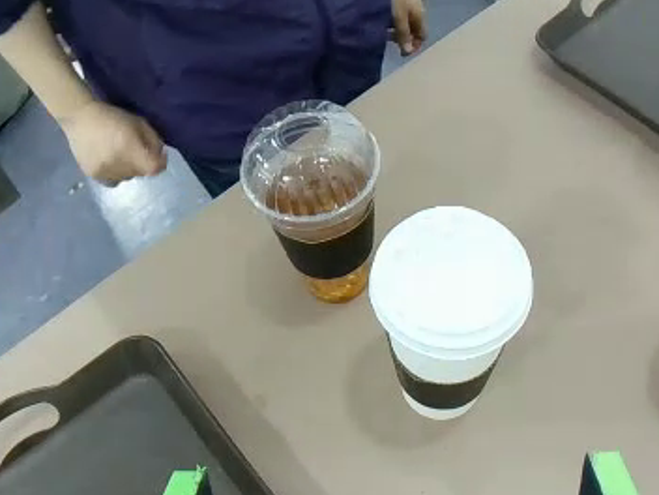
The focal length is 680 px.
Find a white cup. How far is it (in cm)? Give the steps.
Position in the image: (450, 280)
Endpoints: (373, 264), (505, 346)
Size in pixels = sqrt((505 - 373)**2 + (346 - 264)**2) = 155 px
Actual size ~ 8.4 cm
Depth = focal length * actual size / size in pixels = 680 * 8.4 / 155 = 36.9 cm
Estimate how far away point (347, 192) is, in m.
0.426
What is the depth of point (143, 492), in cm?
49.4
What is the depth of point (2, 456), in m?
0.529
